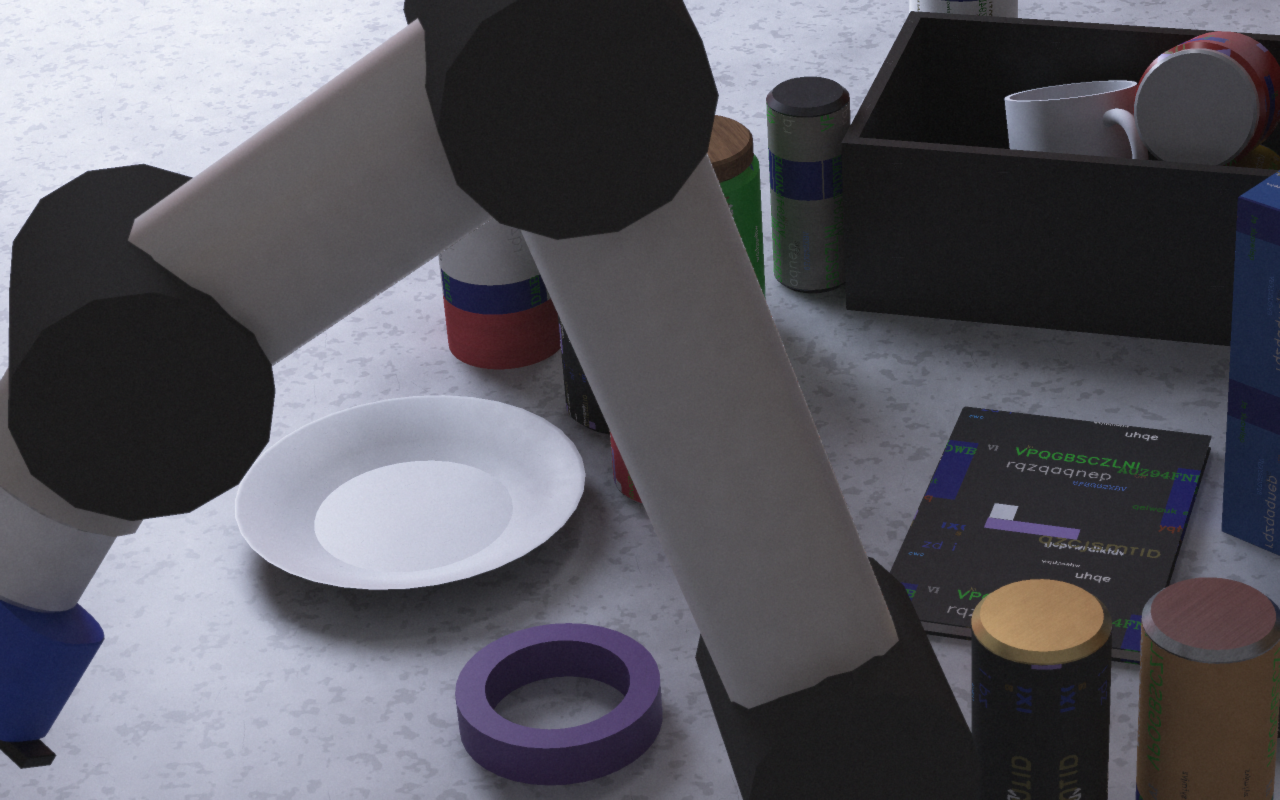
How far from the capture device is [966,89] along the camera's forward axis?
1985mm

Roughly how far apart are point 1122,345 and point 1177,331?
0.114ft

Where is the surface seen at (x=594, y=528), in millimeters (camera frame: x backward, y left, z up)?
(-1682, 26, -74)

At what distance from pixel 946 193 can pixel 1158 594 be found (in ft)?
1.584

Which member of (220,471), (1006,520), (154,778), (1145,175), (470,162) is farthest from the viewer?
(1145,175)

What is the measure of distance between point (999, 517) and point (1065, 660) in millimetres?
302

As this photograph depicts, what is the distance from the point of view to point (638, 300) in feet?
3.676

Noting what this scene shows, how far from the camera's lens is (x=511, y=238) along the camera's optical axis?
179.4 centimetres

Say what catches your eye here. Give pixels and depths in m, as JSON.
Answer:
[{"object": "jar", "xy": [1208, 100], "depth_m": 1.791}]

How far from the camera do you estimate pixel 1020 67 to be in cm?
196.4

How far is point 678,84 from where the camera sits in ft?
3.469

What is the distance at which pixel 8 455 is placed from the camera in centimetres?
115.6

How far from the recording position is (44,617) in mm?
1184

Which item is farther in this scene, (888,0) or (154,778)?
(888,0)

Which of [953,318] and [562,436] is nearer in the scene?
[562,436]

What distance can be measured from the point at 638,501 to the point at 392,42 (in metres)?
0.626

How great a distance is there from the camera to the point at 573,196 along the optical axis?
107.3 centimetres

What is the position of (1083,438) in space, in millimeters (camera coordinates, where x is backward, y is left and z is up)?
(-1714, -260, -23)
